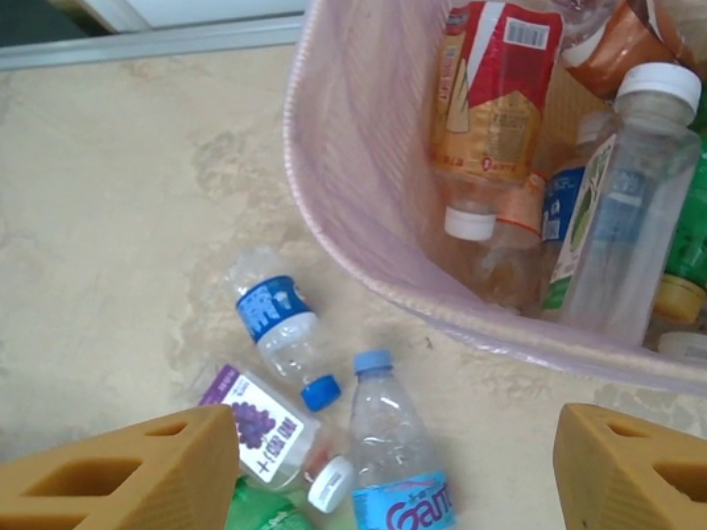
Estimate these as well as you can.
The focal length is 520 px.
axial distance tip to the white cap @ (661, 87) (millimeters): 201
left or right from the gripper to the brownish bottle @ (607, 20): right
Up/down to aim the jaws at the brownish bottle @ (607, 20) (camera frame): up
remaining stroke from fingertips to the red label @ (495, 86) (millimeters): 206
the blue label @ (280, 330) side relative to gripper (left/right): left
fingertip closer (the tall pale-pink plastic bin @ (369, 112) or the green bottle @ (706, 224)): tall pale-pink plastic bin
required lateral move for the red label @ (495, 86): right
